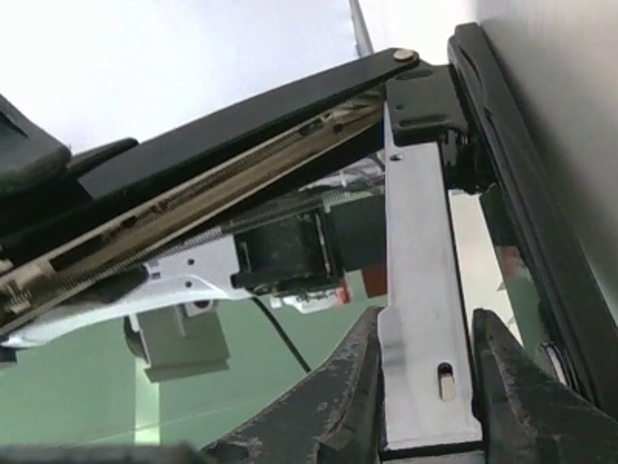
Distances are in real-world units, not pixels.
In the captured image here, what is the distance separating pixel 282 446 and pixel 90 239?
0.391 feet

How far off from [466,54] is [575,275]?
8.3 cm

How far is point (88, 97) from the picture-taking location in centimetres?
82.1

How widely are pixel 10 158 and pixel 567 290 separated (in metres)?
0.14

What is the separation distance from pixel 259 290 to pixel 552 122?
427 mm

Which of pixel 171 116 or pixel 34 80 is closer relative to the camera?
pixel 34 80

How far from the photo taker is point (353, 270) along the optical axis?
583mm

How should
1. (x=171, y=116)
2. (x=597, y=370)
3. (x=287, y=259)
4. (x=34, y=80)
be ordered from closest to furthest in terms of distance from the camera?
(x=597, y=370) → (x=287, y=259) → (x=34, y=80) → (x=171, y=116)

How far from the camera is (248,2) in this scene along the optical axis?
0.75 meters

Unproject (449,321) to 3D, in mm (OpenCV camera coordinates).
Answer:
(28, 18, 129)

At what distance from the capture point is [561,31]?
12.6cm

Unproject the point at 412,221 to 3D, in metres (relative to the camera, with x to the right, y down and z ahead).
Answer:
(0.024, -0.003, 0.154)

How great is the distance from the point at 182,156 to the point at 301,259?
366 millimetres

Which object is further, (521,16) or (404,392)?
(521,16)

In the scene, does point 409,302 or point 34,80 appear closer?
point 409,302

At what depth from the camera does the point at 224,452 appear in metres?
0.07

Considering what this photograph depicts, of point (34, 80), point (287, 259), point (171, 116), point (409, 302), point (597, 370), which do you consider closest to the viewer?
point (597, 370)

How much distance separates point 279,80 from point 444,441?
75.9 centimetres

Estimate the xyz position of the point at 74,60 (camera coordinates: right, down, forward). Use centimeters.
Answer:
(-24.6, -18.5, 78.1)

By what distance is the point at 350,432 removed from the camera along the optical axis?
8.2 centimetres

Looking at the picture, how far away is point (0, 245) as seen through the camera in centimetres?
17.0

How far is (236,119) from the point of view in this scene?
201 millimetres

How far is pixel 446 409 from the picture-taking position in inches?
4.54
